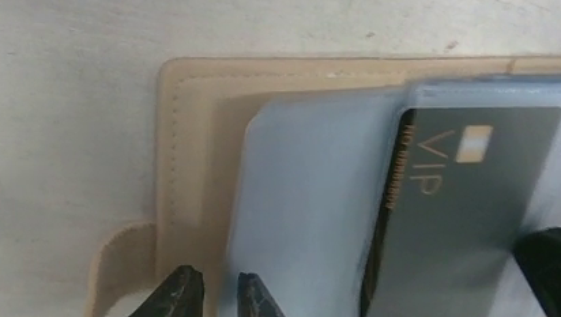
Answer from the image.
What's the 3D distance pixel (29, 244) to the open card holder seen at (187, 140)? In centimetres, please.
4.6
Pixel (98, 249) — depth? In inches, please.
5.7
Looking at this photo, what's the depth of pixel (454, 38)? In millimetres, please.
165
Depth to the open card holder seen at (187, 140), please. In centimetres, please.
14.3
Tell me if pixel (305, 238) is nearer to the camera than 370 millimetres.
Yes.
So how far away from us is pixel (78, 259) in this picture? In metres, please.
0.144
